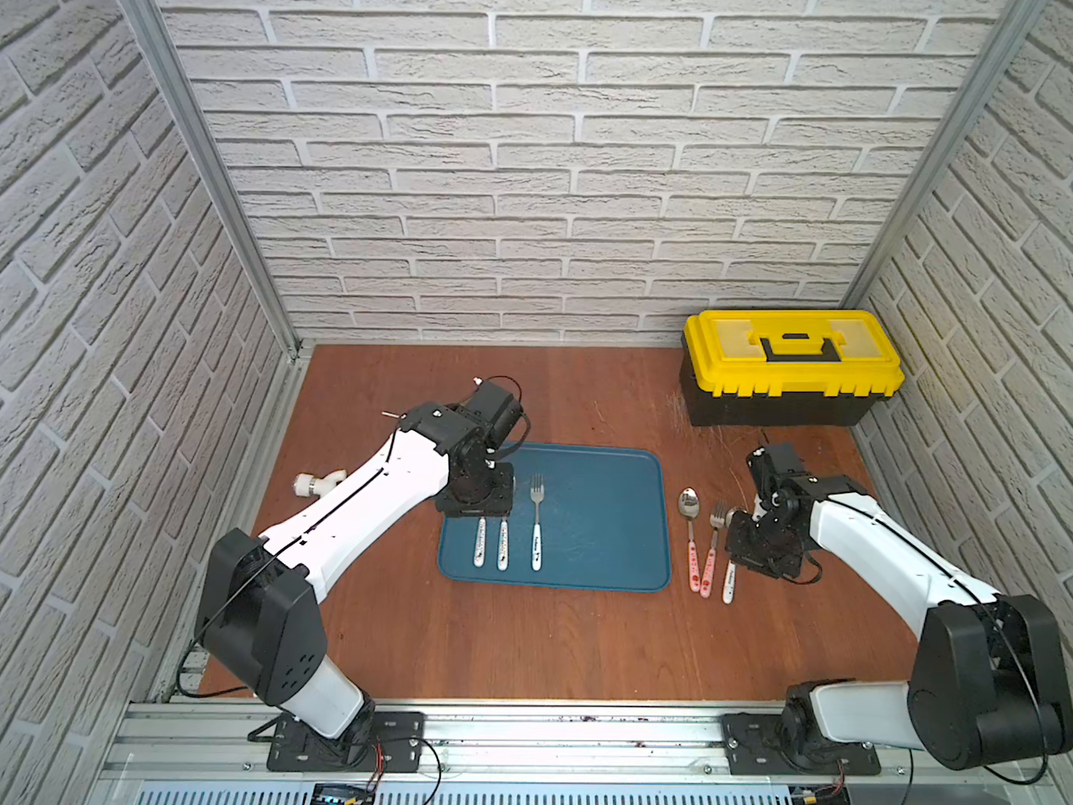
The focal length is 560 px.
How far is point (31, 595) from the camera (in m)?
0.619
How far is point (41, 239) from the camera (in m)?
0.617
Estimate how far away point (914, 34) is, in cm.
79.8
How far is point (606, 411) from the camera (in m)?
1.122
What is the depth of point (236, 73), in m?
0.840
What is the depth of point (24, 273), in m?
0.598
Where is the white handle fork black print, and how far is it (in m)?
(537, 491), 0.996 m
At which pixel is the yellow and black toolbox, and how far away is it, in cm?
(739, 368), 97.7 cm
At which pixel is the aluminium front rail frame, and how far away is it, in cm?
(476, 768), 74.5 cm
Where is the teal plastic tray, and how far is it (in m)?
(604, 509), 0.978 m
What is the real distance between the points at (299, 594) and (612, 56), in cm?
81.3
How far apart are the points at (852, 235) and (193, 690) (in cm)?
133.8
